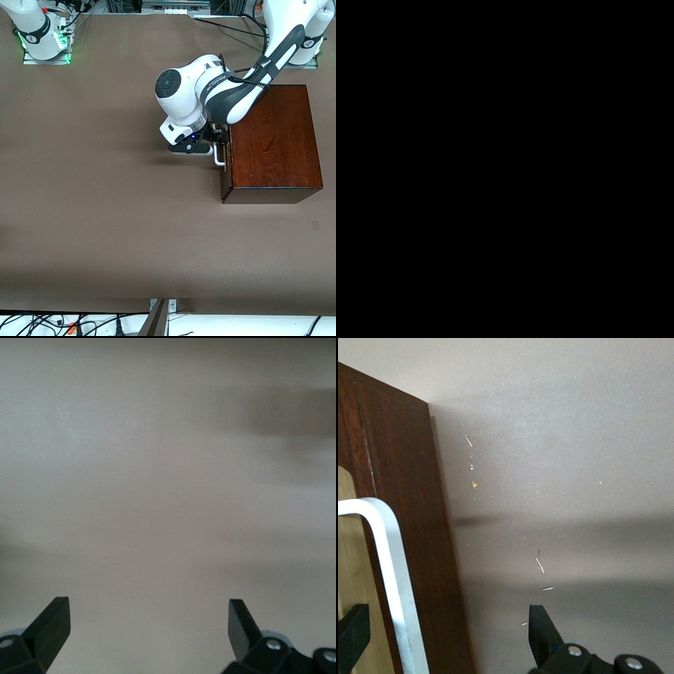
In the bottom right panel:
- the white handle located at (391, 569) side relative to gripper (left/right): Left
